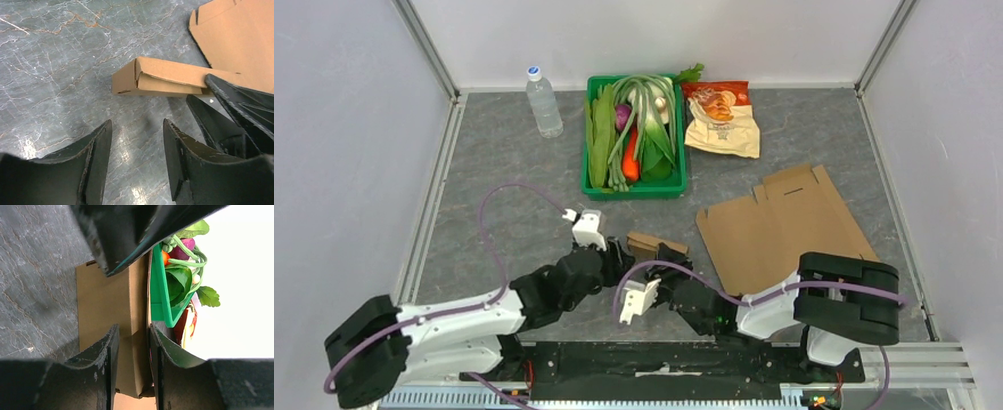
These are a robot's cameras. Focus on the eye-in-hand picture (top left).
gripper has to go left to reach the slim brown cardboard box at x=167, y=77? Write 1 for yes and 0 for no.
0
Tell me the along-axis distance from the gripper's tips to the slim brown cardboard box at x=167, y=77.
~31 millimetres.
